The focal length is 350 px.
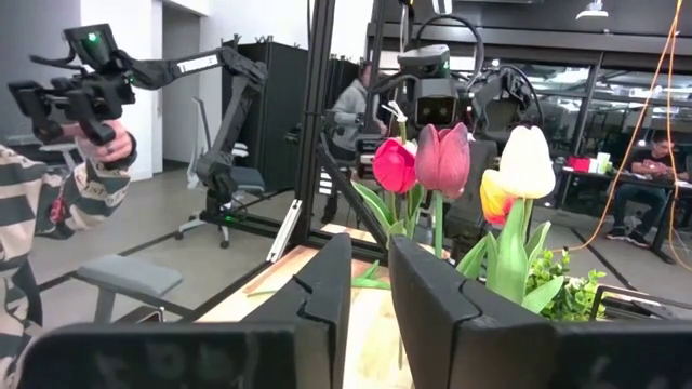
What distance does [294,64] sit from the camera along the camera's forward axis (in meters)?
3.59

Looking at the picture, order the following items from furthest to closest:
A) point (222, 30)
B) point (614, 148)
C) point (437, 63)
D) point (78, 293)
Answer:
1. point (222, 30)
2. point (614, 148)
3. point (78, 293)
4. point (437, 63)

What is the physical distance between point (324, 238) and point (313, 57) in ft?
1.31

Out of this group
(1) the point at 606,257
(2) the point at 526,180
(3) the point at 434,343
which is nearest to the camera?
(3) the point at 434,343

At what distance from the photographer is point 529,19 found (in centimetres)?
434.2

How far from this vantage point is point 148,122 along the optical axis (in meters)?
3.90

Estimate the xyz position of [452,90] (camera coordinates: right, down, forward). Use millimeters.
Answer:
(119, -110, 382)

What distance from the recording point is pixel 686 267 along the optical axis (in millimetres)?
3253

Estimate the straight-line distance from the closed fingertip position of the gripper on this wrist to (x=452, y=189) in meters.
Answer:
0.16

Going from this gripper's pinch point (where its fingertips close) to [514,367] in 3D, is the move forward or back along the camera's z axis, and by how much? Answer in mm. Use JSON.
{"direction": "back", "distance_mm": 66}

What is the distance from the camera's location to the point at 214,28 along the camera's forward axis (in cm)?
457.7

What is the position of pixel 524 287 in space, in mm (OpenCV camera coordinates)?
(114, 61, 220)

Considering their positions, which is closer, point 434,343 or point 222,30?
point 434,343

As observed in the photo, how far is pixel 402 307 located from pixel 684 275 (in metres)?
4.28

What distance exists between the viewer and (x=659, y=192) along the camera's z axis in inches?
140.21

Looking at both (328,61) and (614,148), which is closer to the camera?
(328,61)

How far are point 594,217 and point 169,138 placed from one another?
199.15 inches

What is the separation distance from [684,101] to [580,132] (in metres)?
0.95

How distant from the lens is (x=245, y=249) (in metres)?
2.79

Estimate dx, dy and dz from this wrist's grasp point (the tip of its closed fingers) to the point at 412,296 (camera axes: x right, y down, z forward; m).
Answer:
(0.005, 0.006, -0.028)

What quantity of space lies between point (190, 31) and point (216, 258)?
3512mm

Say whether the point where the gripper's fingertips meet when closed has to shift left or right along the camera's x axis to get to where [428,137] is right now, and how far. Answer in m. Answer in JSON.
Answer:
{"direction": "right", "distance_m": 0.051}

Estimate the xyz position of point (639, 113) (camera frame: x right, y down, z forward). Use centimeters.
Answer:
(325.2, -84.8, 381.9)

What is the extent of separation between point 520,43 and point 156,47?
174.51 inches

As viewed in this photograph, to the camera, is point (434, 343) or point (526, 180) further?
point (526, 180)

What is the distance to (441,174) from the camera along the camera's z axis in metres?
0.24

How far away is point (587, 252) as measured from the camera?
3.43 metres
